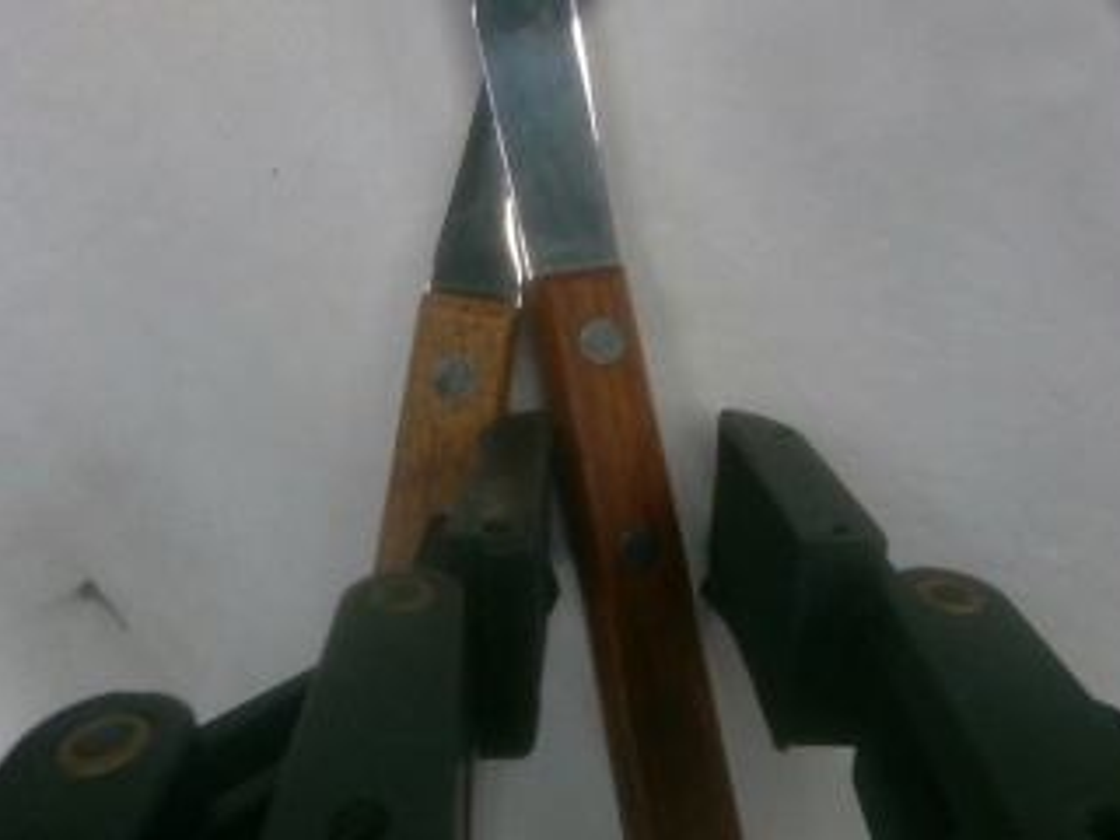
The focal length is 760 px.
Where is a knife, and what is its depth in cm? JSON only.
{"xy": [673, 782], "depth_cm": 10.1}
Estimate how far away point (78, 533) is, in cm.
11.6
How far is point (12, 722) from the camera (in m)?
0.12
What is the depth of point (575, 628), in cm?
11.4
